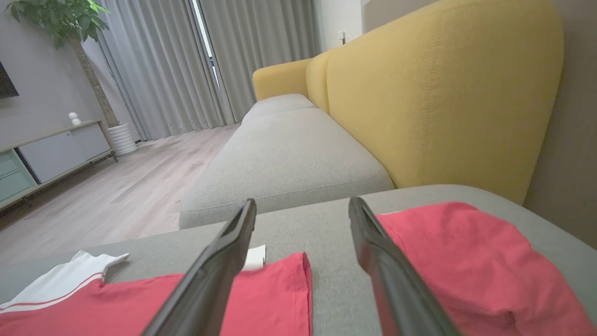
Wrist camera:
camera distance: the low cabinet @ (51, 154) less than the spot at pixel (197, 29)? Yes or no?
Yes
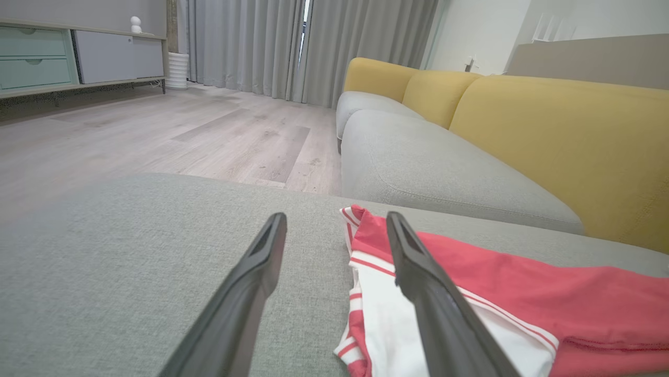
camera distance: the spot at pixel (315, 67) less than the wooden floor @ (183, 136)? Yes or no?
No
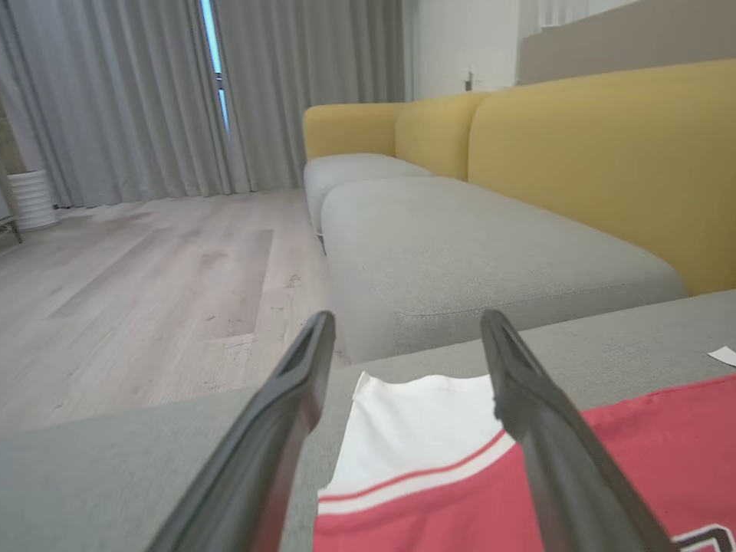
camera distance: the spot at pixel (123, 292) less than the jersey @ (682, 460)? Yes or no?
No
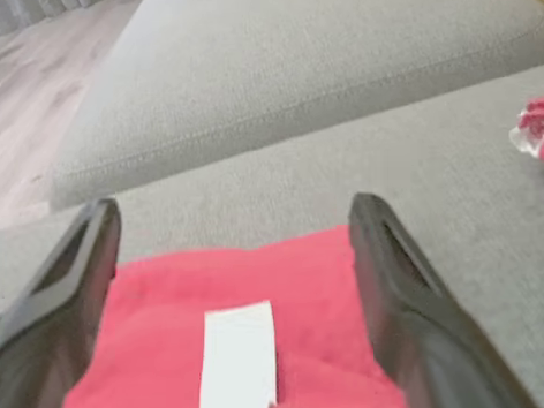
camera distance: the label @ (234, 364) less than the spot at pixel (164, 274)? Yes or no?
Yes
